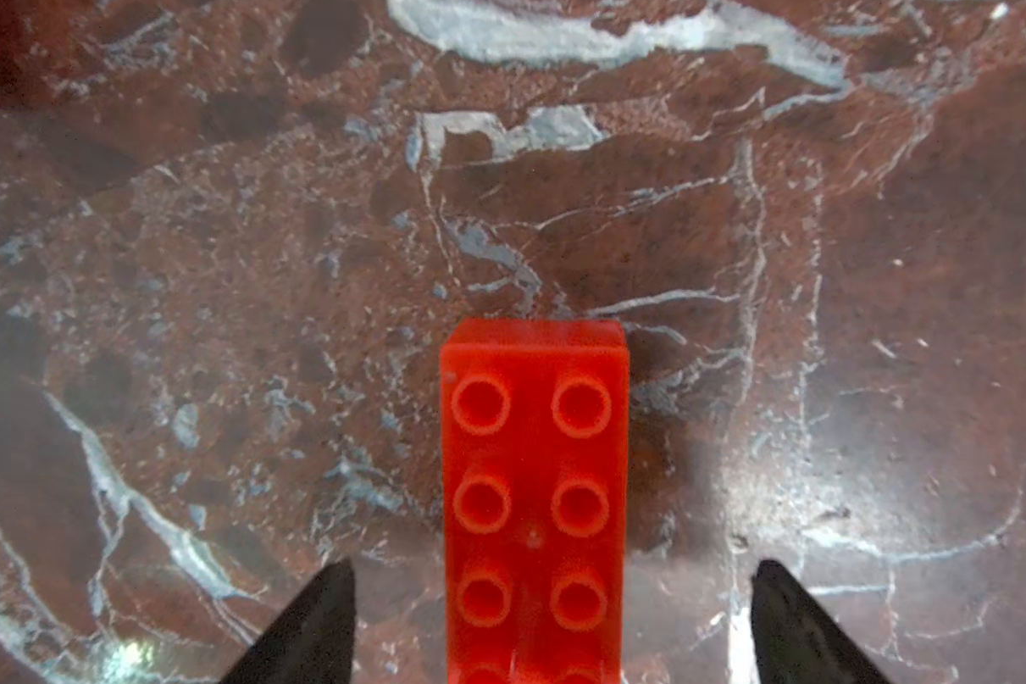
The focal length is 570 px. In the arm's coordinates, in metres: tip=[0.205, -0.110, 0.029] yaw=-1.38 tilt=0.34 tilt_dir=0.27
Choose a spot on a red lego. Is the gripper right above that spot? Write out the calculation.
Red lego: pixel (533, 515)
Going straight down, the gripper lands at: (546, 588)
Error right in the image ~ -0.003 m
Error up in the image ~ 0.012 m
Image right, in the arm's axes = (cos(yaw), sin(yaw)) = (cos(-1.38), sin(-1.38)) = (0.190, -0.982)
Image up, in the arm's axes = (-sin(yaw), cos(yaw)) = (0.982, 0.190)
Move = error right * image right + error up * image up = -0.003 * (0.190, -0.982) + 0.012 * (0.982, 0.190) = (0.011, 0.005) m
Goal = tip + move = (0.205, -0.110) + (0.011, 0.005) = (0.216, -0.105) m
Length of the move = sqrt(0.011**2 + 0.005**2) = 0.012 m
Lined up (within 0.02 m)? 0.012 < 0.02, so yes
